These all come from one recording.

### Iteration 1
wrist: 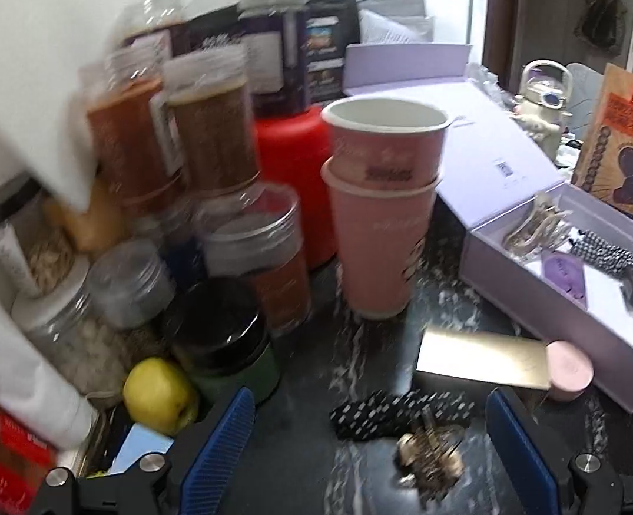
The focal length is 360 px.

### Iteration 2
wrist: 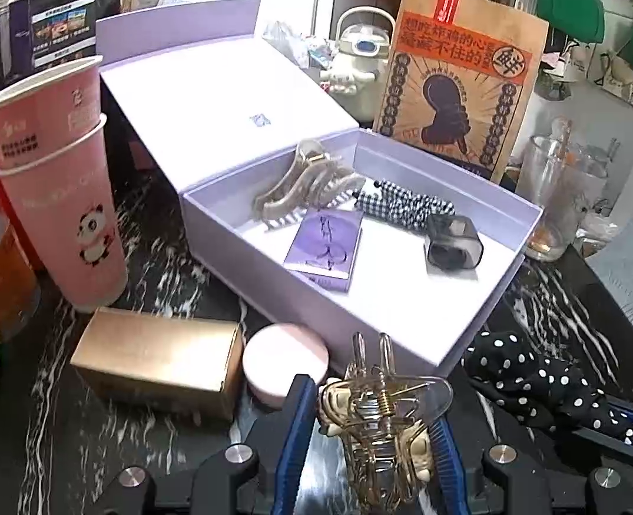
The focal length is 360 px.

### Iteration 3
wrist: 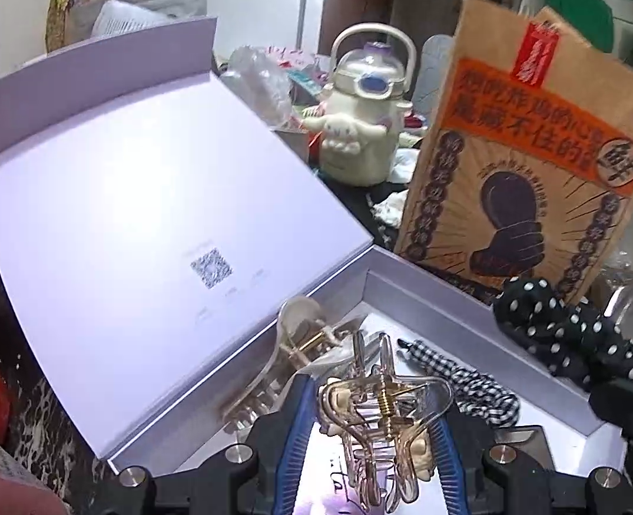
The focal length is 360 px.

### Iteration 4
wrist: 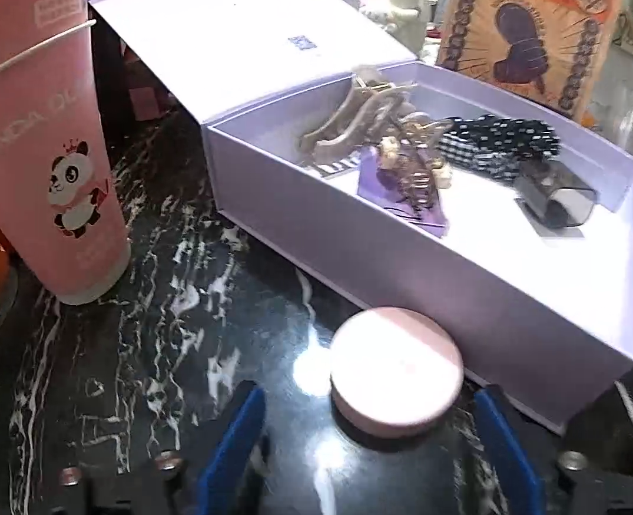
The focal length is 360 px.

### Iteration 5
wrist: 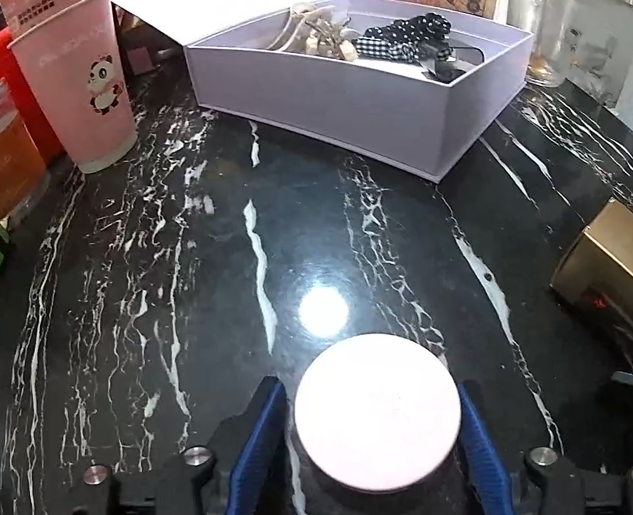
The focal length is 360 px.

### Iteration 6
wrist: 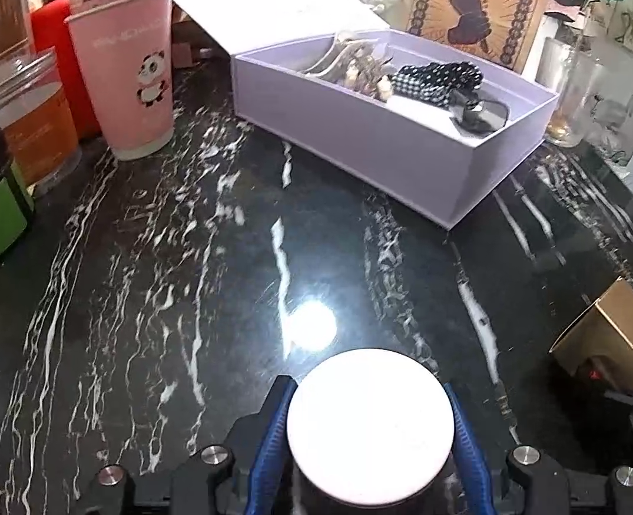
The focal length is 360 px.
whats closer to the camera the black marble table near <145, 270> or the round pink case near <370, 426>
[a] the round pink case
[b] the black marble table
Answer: a
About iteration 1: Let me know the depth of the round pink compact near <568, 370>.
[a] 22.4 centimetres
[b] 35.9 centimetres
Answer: a
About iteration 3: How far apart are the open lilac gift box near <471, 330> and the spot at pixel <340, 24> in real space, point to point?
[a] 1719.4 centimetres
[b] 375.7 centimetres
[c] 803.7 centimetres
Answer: b
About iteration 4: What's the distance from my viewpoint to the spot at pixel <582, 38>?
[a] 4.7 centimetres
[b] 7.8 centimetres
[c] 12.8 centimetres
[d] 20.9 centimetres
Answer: d
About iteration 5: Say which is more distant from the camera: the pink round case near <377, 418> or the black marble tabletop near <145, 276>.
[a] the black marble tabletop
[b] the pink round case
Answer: a
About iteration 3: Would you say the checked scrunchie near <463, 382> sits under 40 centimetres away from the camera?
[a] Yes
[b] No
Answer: a
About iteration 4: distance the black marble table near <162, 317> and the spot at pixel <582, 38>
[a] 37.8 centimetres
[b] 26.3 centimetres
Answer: a
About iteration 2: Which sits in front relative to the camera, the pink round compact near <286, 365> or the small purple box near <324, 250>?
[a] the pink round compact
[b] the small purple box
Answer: a
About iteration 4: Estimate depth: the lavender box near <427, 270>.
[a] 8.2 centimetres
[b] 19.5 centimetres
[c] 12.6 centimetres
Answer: c
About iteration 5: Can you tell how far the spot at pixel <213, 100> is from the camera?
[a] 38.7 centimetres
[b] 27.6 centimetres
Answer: b
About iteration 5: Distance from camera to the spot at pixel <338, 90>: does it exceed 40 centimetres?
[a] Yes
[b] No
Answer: b
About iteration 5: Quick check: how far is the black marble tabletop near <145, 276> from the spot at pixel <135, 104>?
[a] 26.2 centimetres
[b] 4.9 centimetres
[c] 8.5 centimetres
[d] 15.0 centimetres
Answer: a
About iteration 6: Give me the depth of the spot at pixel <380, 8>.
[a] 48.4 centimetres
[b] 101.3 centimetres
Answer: a
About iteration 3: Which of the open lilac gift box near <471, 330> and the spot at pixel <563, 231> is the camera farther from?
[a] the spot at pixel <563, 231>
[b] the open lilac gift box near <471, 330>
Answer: b
